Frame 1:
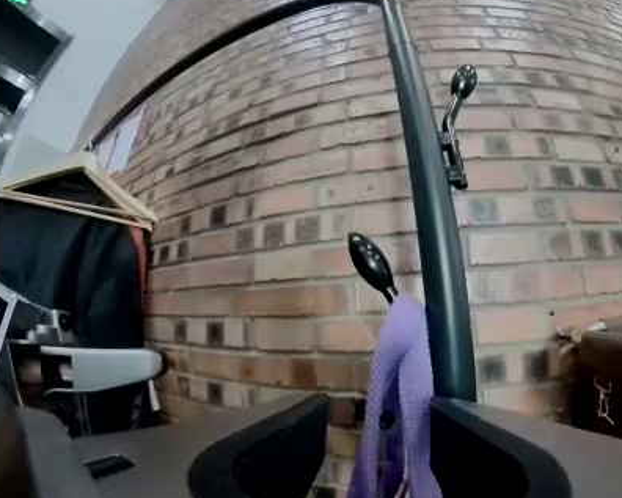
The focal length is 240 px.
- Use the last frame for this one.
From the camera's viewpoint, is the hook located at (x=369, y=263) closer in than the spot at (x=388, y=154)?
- yep
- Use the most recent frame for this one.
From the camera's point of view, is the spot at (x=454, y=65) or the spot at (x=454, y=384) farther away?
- the spot at (x=454, y=65)
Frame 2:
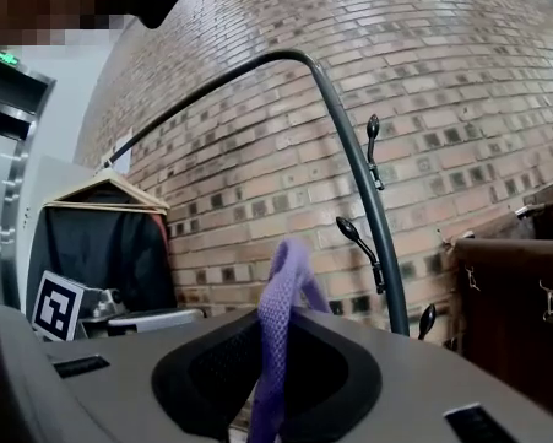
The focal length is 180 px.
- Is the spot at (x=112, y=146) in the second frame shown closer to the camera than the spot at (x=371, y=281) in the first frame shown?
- nope
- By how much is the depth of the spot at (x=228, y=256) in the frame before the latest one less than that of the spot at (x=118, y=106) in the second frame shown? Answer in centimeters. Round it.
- 53 cm
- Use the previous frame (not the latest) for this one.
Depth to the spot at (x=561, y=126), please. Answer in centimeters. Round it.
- 27 cm
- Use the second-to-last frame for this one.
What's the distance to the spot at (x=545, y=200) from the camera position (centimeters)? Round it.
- 27 cm
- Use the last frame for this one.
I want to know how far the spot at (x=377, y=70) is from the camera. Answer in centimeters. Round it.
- 45 cm
